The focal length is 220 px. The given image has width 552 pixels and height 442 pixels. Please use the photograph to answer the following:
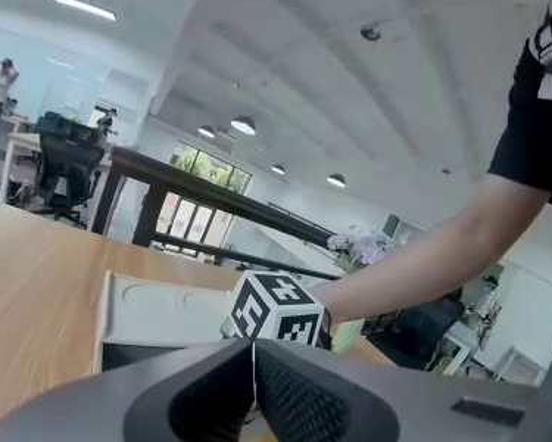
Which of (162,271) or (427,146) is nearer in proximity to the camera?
(162,271)

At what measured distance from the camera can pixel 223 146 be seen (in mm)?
6481

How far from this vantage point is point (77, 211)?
5.971 ft

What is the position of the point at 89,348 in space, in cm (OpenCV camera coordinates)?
(-26.5, 18.2, 22.6)

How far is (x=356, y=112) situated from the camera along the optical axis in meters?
4.371

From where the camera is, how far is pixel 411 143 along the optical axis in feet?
14.818

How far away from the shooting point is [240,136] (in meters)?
6.223

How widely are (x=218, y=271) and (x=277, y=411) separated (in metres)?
0.695

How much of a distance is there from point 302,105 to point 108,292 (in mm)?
5350

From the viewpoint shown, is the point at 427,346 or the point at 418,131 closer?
the point at 427,346

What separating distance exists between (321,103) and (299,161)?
2.288 m

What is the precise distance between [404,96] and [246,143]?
169.90 inches

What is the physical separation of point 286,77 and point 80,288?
4.822m

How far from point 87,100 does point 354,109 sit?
17.844ft

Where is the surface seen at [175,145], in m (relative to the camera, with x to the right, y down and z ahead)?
(-2.838, -2.215, 5.861)

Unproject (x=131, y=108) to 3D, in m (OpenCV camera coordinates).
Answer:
(-3.126, -2.546, 4.064)

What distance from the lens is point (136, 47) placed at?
11.046 ft

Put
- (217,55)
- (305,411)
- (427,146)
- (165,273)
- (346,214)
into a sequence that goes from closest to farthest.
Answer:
(305,411) < (165,273) < (217,55) < (427,146) < (346,214)

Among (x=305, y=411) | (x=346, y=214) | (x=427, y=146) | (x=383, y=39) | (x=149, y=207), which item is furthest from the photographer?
(x=346, y=214)

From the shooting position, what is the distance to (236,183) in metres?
6.585

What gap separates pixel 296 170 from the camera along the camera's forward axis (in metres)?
6.724

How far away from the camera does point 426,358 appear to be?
5.553 feet

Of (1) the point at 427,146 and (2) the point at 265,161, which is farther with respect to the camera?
(2) the point at 265,161
